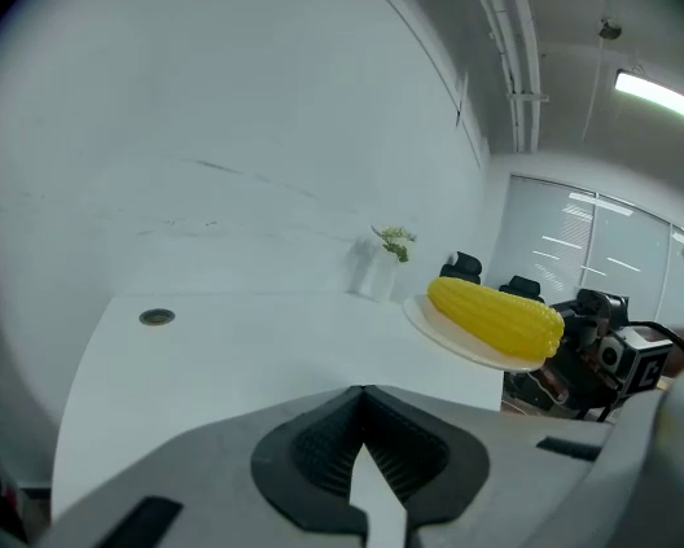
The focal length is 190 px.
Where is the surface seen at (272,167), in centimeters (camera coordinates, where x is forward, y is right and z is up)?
(50.3, -19.3, 29.4)

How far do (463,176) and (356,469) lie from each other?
1.995 m

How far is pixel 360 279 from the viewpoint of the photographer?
878 millimetres

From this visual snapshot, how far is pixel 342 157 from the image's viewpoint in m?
0.643

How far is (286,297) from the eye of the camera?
0.593 metres

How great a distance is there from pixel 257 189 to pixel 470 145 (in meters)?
2.023

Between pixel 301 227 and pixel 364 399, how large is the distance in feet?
1.910

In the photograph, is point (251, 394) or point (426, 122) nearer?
point (251, 394)

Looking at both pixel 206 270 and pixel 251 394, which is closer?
pixel 251 394

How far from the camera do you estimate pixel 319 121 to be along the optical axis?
1.787 ft

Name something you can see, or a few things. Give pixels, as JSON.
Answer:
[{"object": "plate", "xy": [459, 338]}, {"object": "corn", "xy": [496, 319]}]

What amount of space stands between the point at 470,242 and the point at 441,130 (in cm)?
155.6

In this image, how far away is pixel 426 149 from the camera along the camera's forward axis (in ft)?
3.235

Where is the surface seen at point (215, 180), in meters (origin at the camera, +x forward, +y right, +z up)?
(0.418, -0.306, 0.229)

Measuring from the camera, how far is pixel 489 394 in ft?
0.905

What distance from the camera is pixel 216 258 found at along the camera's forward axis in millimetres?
469

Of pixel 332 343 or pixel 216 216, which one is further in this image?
pixel 216 216

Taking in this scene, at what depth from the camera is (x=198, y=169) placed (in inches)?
15.13
